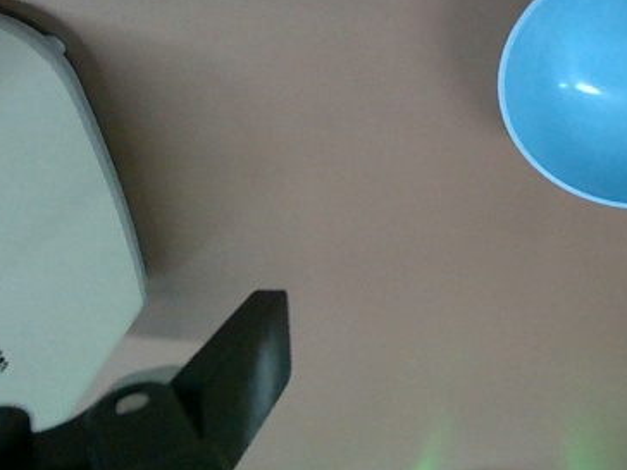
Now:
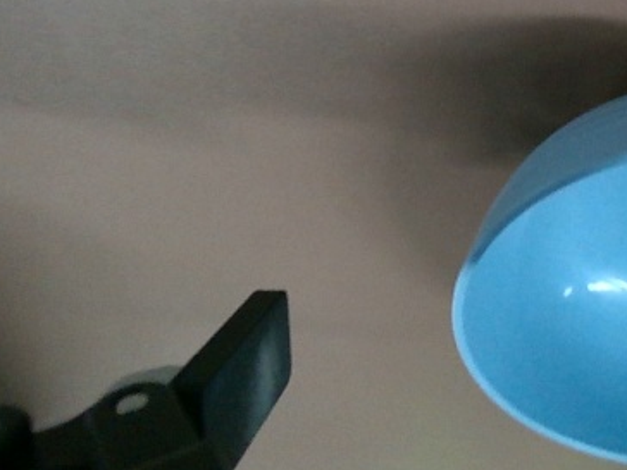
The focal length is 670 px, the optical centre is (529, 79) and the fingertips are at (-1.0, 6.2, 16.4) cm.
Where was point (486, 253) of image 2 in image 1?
[517, 38]
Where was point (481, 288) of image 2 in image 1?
[515, 67]
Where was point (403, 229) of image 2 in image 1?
[457, 68]
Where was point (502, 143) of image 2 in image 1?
out of view
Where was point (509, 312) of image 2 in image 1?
[531, 89]
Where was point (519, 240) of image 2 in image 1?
[537, 34]
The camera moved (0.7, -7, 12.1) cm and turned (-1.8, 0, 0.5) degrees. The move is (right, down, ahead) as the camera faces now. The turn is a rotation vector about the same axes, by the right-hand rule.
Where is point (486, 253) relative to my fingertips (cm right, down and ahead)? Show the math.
Same point in image 1: (517, 38)
Lens distortion: small
With the camera's turn undone = (517, 38) rotated by (1.8, 0, -0.5) degrees = (517, 17)
Shift in y = 17 - 253 = -236 px
Pixels from centre = 17 - 79 = -62 px
Depth = (focal length * move down - pixels from centre * move ahead) / shift = (670 * (-7) - (-62) * 12.1) / (-236) = (-4690 - (-750.2)) / (-236) = -3939.8 / (-236) = 16.7 cm
Right of the camera = (x - centre x) * depth / focal length = (486 - 529) * 16.7 / 670 = -1.1 cm
Down from the camera = (y - centre y) * depth / focal length = (253 - 79) * 16.7 / 670 = 4.3 cm
Offset = (right, down, depth) - fingertips = (-1.1, 4.3, 16.7) - (-1.0, 6.2, 16.4) = (-0.1, -1.9, 0.3) cm
If I closed now, would that point be between the fingertips? no
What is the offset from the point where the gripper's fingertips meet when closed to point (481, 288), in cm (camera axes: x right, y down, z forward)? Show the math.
Same point in image 1: (515, 67)
Lens distortion: small
With the camera's turn undone = (515, 67) rotated by (1.8, 0, -0.5) degrees = (515, 46)
Shift in y = 46 - 288 = -242 px
Pixels from centre = 46 - 79 = -33 px
Depth = (focal length * move down - pixels from centre * move ahead) / shift = (670 * (-7) - (-33) * 12.1) / (-242) = (-4690 - (-399.3)) / (-242) = -4290.7 / (-242) = 17.7 cm
Right of the camera = (x - centre x) * depth / focal length = (481 - 529) * 17.7 / 670 = -1.3 cm
Down from the camera = (y - centre y) * depth / focal length = (288 - 79) * 17.7 / 670 = 5.5 cm
Offset = (right, down, depth) - fingertips = (-1.3, 5.5, 17.7) - (-1.0, 6.2, 16.4) = (-0.3, -0.7, 1.3) cm
If I closed now, would that point be between the fingertips? maybe
